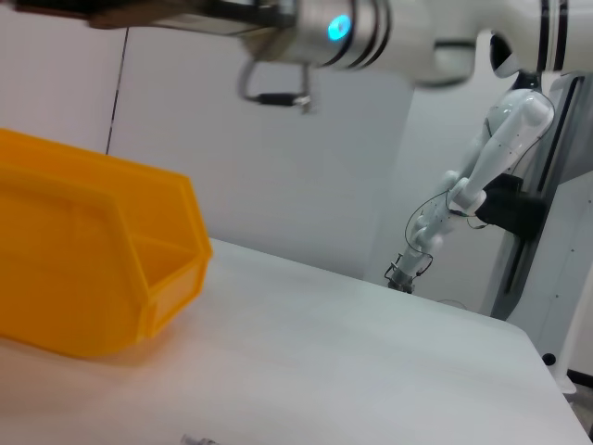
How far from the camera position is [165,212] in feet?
1.557

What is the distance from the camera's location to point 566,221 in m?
1.816

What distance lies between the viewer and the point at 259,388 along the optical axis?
400 millimetres

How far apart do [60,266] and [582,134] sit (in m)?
1.802

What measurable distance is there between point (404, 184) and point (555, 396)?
75.89 inches

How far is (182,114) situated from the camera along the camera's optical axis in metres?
0.789

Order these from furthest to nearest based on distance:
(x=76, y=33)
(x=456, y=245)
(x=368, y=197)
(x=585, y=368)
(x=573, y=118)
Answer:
(x=585, y=368)
(x=456, y=245)
(x=573, y=118)
(x=368, y=197)
(x=76, y=33)

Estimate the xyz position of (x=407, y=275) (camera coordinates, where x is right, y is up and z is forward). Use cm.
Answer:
(39.7, -17.3, 191.9)

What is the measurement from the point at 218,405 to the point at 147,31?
574mm

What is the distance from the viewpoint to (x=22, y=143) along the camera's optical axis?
483 millimetres

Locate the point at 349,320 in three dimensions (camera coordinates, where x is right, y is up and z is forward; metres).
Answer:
(0.061, -0.099, 0.582)

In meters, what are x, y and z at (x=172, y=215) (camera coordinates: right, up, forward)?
(-0.099, 0.008, 0.474)

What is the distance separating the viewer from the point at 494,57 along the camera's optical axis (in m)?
1.901

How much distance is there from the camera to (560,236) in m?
1.827

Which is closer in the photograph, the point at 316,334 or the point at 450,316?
the point at 316,334

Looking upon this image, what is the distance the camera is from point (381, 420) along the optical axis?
15.65 inches

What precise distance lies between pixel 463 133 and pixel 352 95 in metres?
1.697

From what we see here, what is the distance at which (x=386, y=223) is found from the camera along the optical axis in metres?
2.441

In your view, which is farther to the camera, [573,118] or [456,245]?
[456,245]

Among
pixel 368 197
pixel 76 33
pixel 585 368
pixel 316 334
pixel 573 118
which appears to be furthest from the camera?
pixel 585 368

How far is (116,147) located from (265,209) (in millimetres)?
231

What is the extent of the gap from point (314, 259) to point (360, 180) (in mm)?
130

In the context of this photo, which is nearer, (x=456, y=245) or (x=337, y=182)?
(x=337, y=182)
